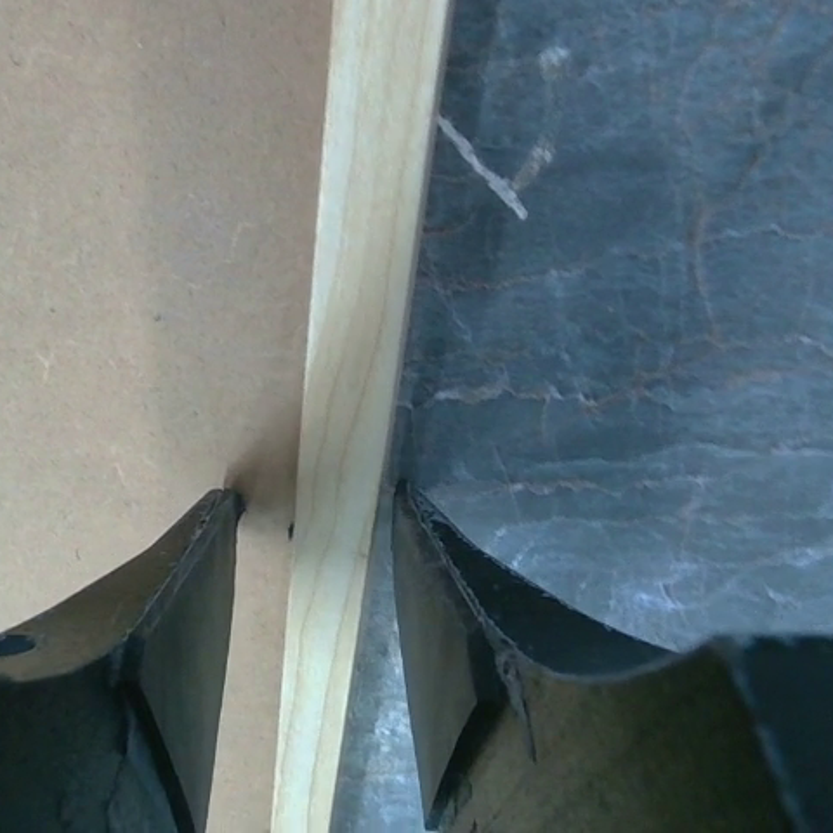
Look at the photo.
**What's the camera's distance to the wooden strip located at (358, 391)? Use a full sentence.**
Looking through the camera, the wooden strip located at (358, 391) is about 13.4 centimeters away.

